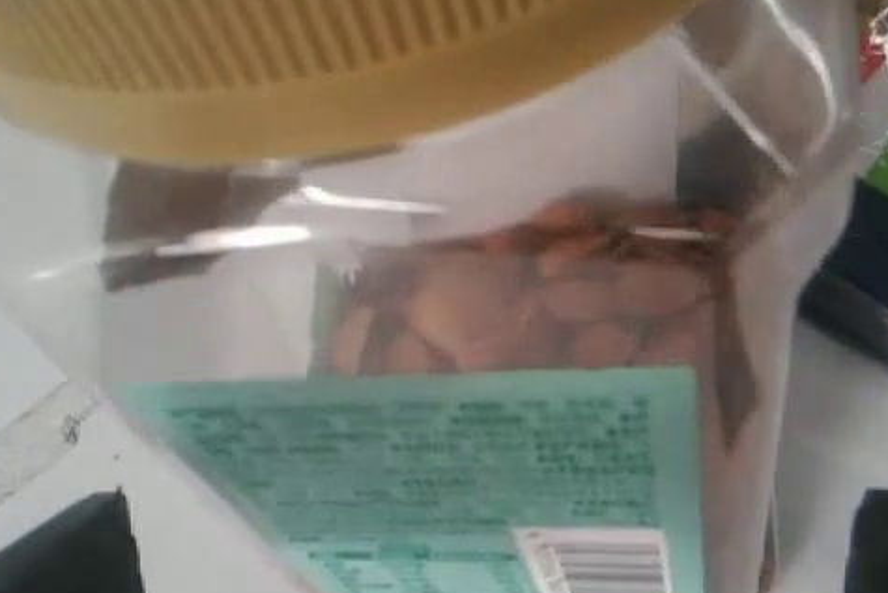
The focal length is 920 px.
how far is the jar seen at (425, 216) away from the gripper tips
49 millimeters.
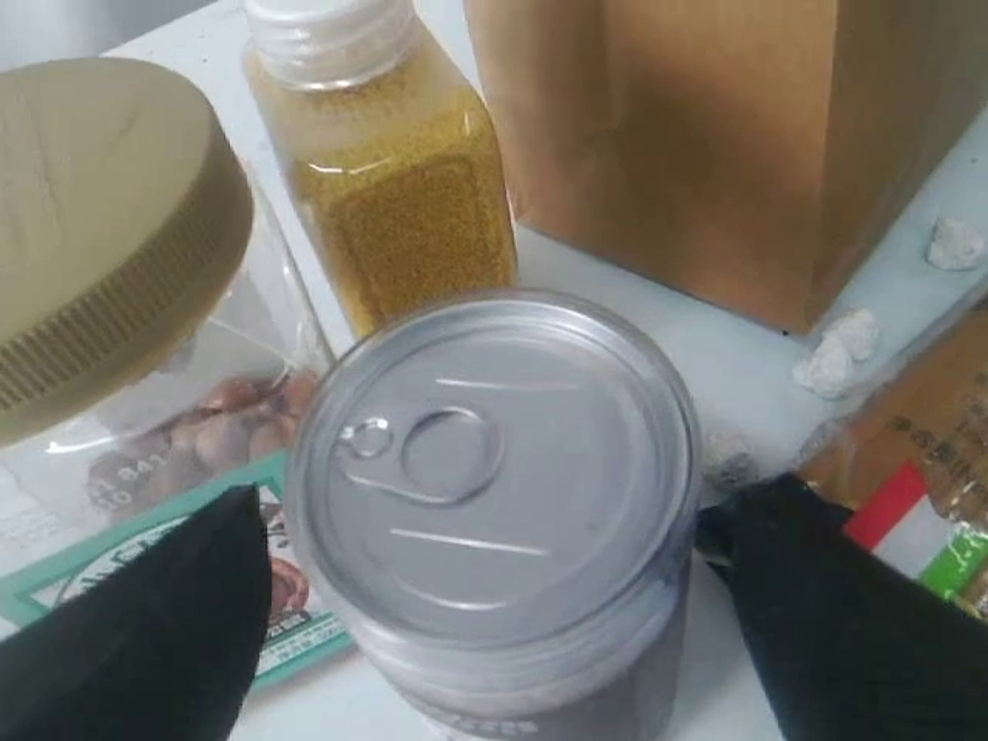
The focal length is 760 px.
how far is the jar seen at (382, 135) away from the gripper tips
109 millimeters.
